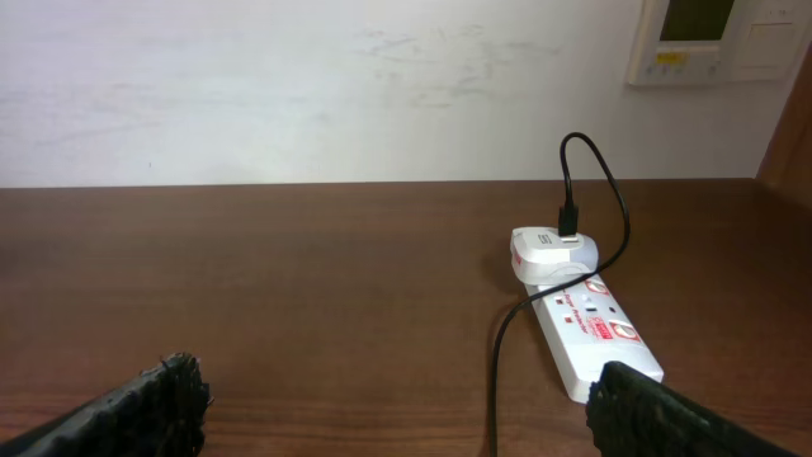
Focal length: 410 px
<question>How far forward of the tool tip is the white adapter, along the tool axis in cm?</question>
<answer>The remaining forward travel before the fingers are even with the white adapter is 17.7 cm.</answer>
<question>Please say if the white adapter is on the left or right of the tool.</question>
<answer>Aligning the TCP with the white adapter requires a shift to the right.</answer>
